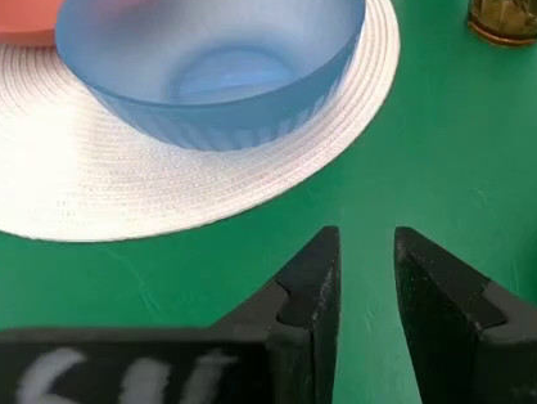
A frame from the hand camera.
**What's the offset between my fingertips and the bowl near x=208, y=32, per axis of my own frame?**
10.0 cm left, 4.6 cm up, 23.5 cm forward

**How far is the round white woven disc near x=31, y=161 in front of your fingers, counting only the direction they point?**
14.6 cm

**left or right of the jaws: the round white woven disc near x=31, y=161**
left

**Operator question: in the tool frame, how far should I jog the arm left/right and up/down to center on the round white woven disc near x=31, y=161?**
19.4 cm left, 2.7 cm down

